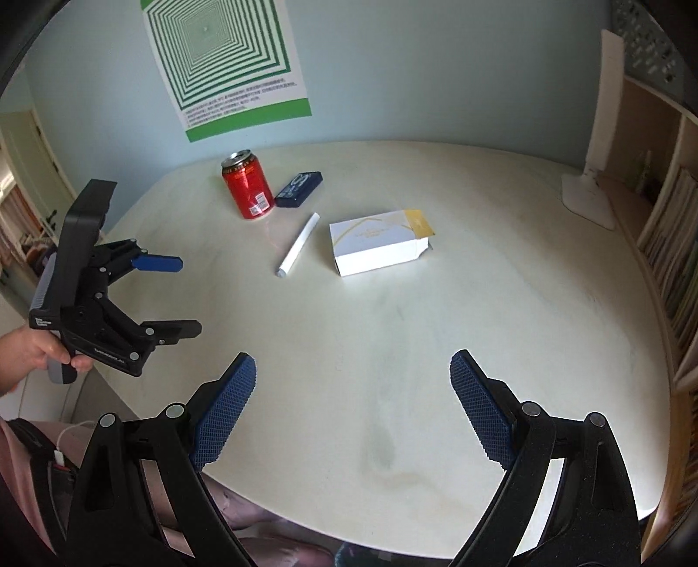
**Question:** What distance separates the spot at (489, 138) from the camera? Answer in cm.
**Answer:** 48 cm

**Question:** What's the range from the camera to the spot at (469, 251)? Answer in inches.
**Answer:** 12 in

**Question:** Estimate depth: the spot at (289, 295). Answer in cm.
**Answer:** 32 cm

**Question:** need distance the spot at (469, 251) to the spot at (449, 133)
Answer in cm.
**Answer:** 36 cm

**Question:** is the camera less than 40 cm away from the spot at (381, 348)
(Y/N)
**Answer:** Y

